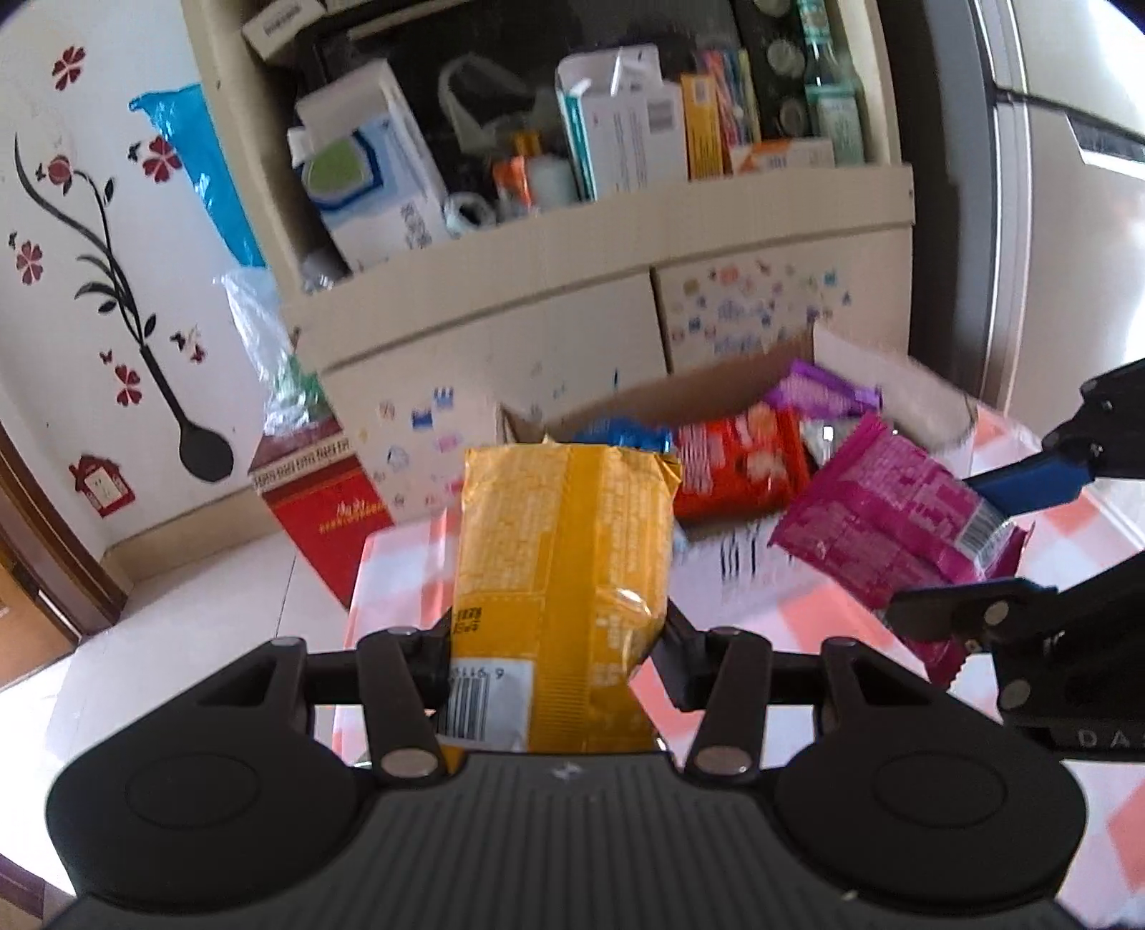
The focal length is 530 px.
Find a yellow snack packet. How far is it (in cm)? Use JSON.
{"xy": [566, 531], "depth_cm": 12.7}
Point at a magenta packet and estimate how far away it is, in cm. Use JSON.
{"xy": [884, 521], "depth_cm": 14.8}
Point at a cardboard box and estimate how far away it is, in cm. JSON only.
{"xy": [308, 476], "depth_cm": 60.7}
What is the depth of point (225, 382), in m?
0.810
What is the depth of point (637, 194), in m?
0.337
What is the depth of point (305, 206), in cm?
35.5
